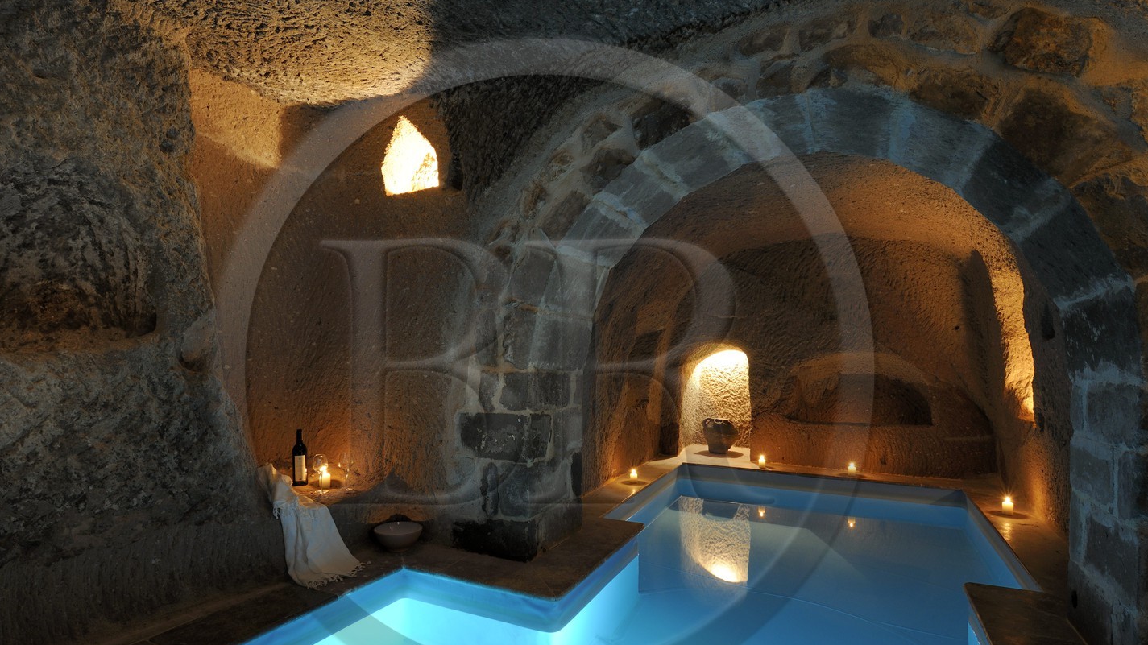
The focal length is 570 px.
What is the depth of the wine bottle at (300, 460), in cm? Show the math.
Endpoints: (299, 428), (299, 485)
Physical span: about 31.8 cm
Span in the image = 485 - 428 = 57 px
Distance from the camera = focal length * physical span / span in the image = 570 * 31.8 / 57 = 318.0 cm
